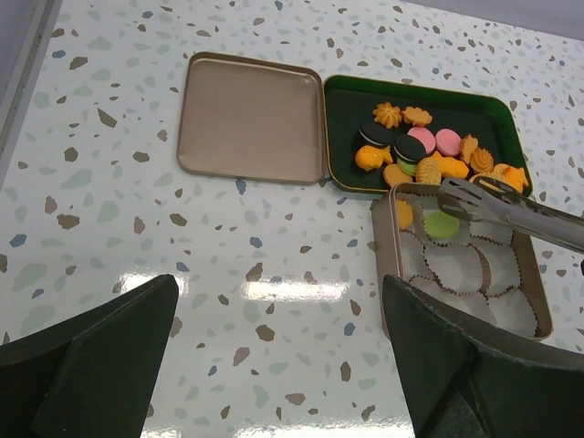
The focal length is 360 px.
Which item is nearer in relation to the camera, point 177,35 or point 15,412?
point 15,412

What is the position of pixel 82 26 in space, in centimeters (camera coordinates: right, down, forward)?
(-28.6, -26.0, 46.7)

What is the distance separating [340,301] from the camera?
1.361ft

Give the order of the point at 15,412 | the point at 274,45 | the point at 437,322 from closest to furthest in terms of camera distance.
the point at 15,412
the point at 437,322
the point at 274,45

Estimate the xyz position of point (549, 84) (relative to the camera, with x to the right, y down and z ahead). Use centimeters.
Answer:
(46.1, -25.2, 64.4)

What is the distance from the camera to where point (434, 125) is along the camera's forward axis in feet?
1.782

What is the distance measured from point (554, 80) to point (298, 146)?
52.9 cm

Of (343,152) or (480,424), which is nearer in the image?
(480,424)

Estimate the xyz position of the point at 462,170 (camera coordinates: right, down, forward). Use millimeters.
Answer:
(231, -73, 498)

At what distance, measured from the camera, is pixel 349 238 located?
44.5 cm

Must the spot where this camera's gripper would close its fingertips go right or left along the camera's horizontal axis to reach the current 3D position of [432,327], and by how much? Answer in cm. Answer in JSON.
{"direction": "right", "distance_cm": 4.4}

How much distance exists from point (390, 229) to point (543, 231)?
0.494 ft

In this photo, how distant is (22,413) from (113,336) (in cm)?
3.2

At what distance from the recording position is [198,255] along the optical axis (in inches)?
15.63

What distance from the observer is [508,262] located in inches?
17.83

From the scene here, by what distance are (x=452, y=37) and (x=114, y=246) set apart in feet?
2.106

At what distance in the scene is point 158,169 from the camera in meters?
0.421

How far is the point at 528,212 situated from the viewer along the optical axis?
347 millimetres

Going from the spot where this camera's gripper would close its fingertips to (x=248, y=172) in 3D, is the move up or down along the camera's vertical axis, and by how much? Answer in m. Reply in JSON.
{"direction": "up", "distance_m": 0.086}

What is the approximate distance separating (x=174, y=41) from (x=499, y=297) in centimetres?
54.6

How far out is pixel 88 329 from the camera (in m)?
0.086

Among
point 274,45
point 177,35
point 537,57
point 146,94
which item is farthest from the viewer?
point 537,57

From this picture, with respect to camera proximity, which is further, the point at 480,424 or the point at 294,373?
the point at 294,373

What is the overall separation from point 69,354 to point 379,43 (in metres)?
0.627

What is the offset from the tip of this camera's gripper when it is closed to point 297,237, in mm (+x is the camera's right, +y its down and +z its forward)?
(7, -5, 282)

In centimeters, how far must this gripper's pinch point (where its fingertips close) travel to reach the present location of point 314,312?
26.8

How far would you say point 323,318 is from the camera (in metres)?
0.403
